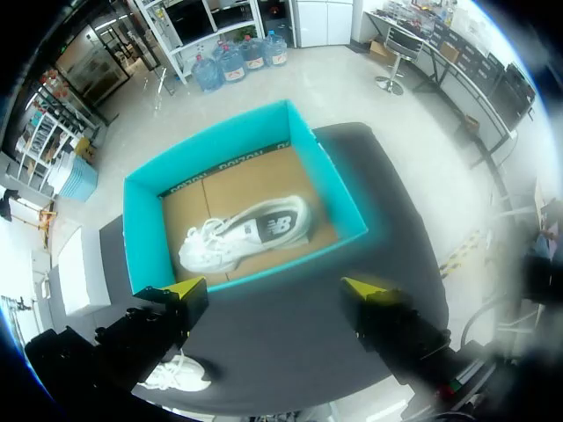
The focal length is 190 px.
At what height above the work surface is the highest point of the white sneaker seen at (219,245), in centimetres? About 11.2 cm
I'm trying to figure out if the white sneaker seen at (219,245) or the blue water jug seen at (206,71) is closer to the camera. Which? The white sneaker
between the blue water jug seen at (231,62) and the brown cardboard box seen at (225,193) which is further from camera The blue water jug
